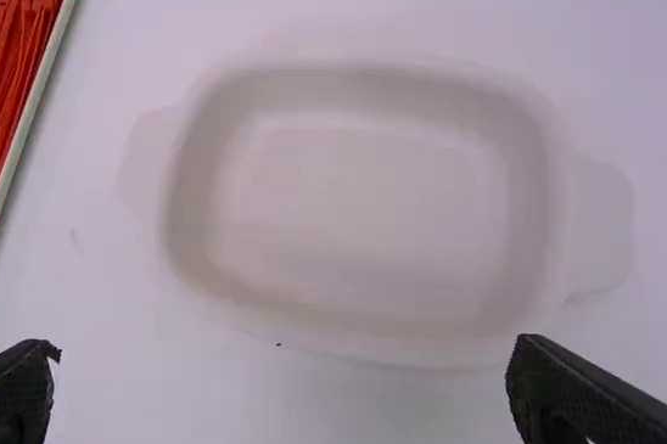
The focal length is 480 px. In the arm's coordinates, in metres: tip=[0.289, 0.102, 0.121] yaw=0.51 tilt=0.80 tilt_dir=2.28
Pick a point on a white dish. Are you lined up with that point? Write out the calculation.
White dish: at (364, 197)
Spot straight below the gripper: (339, 357)
Error right in the image ≈ 0.014 m
Error up in the image ≈ 0.083 m
Image right, in the arm's axes = (cos(yaw), sin(yaw)) = (cos(0.51), sin(0.51)) = (0.873, 0.488)
Image up, in the arm's axes = (-sin(yaw), cos(yaw)) = (-0.488, 0.873)
Move = error right × image right + error up × image up = 0.014 × (0.873, 0.488) + 0.083 × (-0.488, 0.873) = (-0.028, 0.079) m
Goal = tip + move = (0.289, 0.102) + (-0.028, 0.079) = (0.261, 0.181) m
Length of the move = √((-0.028)² + 0.079²) = 0.084 m
Lined up (within 0.02 m)? 0.084 ≥ 0.02, so no
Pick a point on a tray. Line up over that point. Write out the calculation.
Tray: at (26, 118)
Spot straight below the gripper: (339, 357)
Error right in the image ≈ -0.200 m
Error up in the image ≈ 0.148 m
Image right, in the arm's axes = (cos(yaw), sin(yaw)) = (cos(0.51), sin(0.51)) = (0.873, 0.488)
Image up, in the arm's axes = (-sin(yaw), cos(yaw)) = (-0.488, 0.873)
Move = error right × image right + error up × image up = -0.200 × (0.873, 0.488) + 0.148 × (-0.488, 0.873) = (-0.247, 0.032) m
Goal = tip + move = (0.289, 0.102) + (-0.247, 0.032) = (0.042, 0.134) m
Length of the move = √((-0.247)² + 0.032²) = 0.249 m
Lined up already (within 0.02 m)? 0.249 ≥ 0.02, so no
